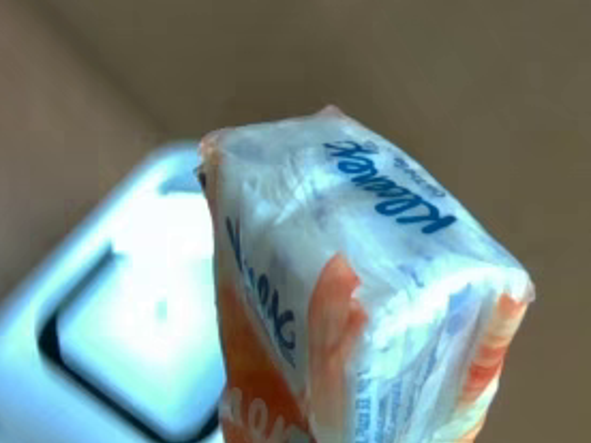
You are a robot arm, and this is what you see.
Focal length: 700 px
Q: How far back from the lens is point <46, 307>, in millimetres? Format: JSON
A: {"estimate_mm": 239}
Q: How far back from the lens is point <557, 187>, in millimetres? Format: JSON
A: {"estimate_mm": 273}
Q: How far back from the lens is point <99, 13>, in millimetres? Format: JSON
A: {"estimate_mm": 356}
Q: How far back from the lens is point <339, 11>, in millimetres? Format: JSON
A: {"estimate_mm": 280}
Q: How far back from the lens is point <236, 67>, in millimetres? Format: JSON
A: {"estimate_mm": 329}
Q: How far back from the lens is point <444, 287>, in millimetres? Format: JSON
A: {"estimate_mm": 84}
